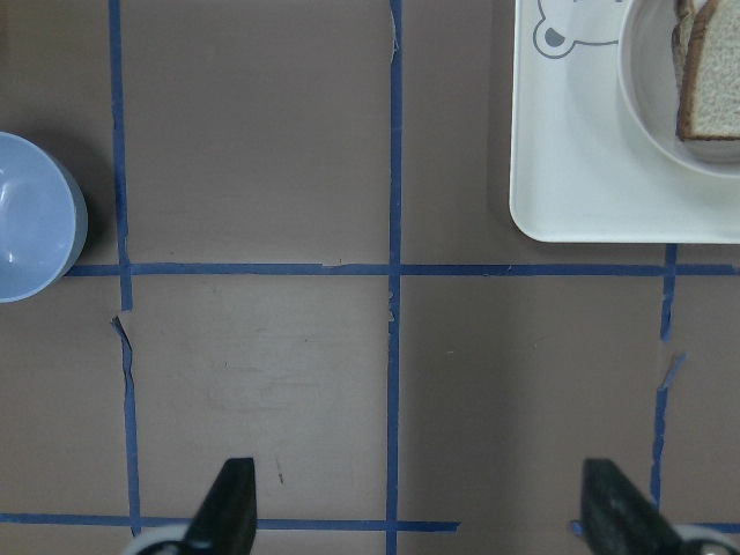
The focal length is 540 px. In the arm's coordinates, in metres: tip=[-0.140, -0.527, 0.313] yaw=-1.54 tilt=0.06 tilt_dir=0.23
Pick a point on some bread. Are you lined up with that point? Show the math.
Bread: at (710, 87)
Where the gripper would land: (394, 324)
Offset right in the picture ~ 0.252 m
Offset up in the picture ~ 0.187 m
Picture right, in the arm's axes = (cos(yaw), sin(yaw)) = (cos(-1.54), sin(-1.54)) = (0.031, -1.000)
Picture up, in the arm's axes = (-sin(yaw), cos(yaw)) = (1.000, 0.031)
Move = offset right * picture right + offset up * picture up = 0.252 * (0.031, -1.000) + 0.187 * (1.000, 0.031) = (0.195, -0.246) m
Goal = tip + move = (-0.140, -0.527) + (0.195, -0.246) = (0.055, -0.773) m
Length of the move = sqrt(0.195**2 + (-0.246)**2) = 0.314 m
Lined up (within 0.02 m)? 0.314 >= 0.02, so no
